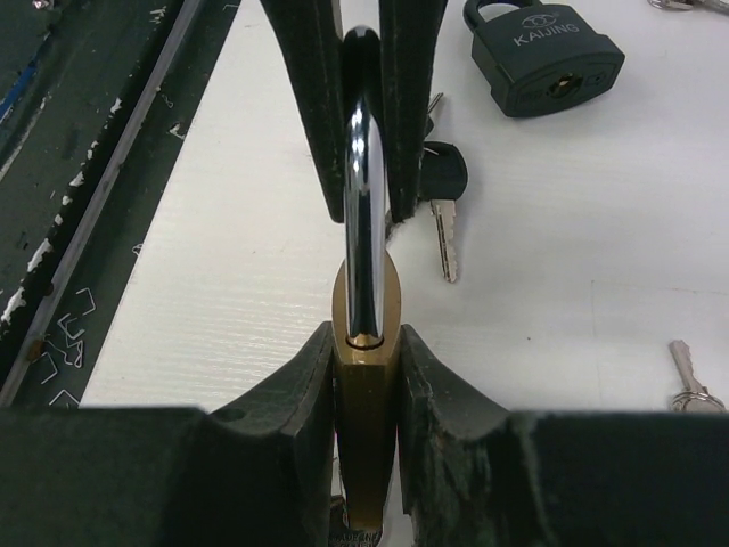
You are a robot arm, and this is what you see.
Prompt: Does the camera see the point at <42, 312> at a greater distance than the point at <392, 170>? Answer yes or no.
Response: yes

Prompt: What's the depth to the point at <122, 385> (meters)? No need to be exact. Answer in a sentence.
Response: From where the picture was taken, the point at <122, 385> is about 0.17 m away.

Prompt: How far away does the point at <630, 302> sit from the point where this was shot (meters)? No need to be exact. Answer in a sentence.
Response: Looking through the camera, the point at <630, 302> is about 0.17 m away.

